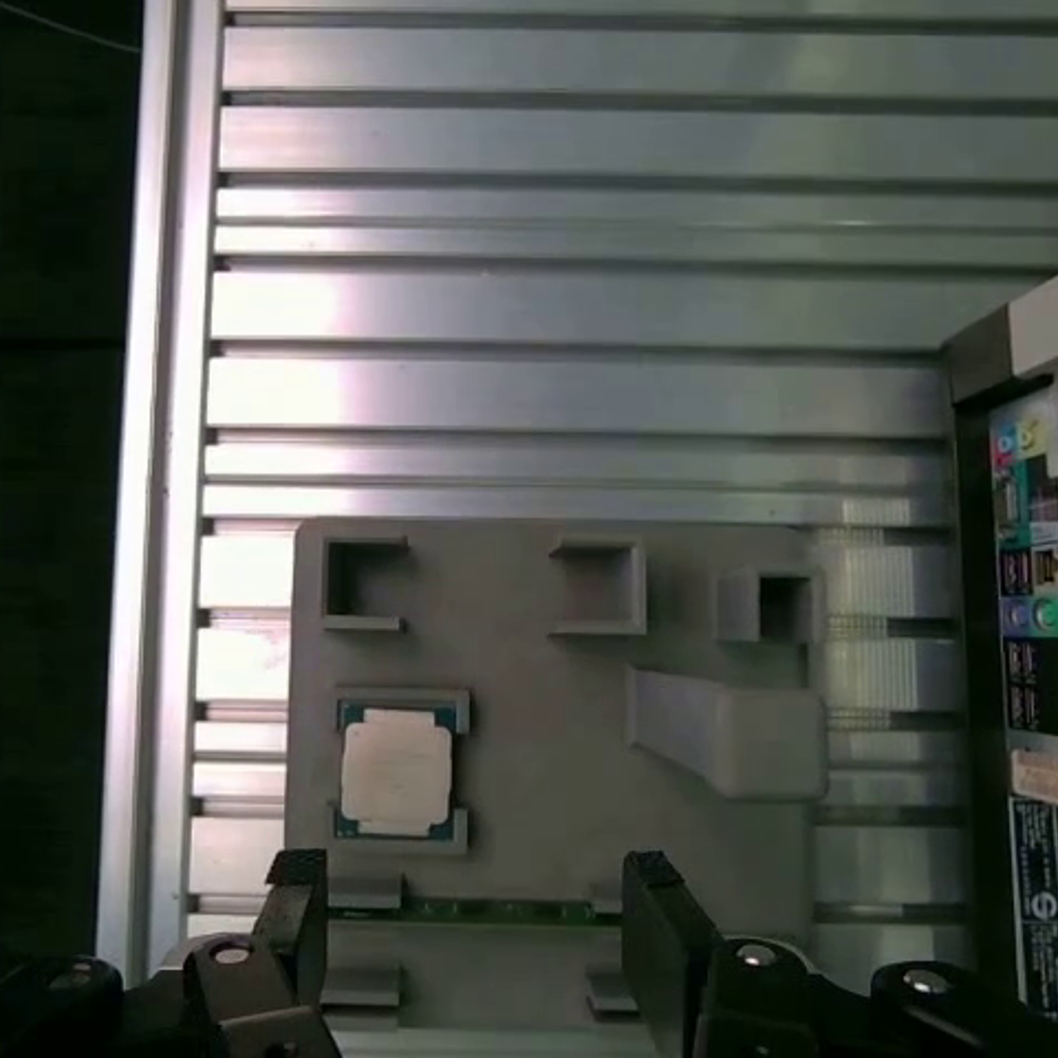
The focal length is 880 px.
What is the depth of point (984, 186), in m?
0.39
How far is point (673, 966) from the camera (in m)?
0.12
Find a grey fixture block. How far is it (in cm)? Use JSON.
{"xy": [757, 743], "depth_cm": 22.7}
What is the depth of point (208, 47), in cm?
40.4
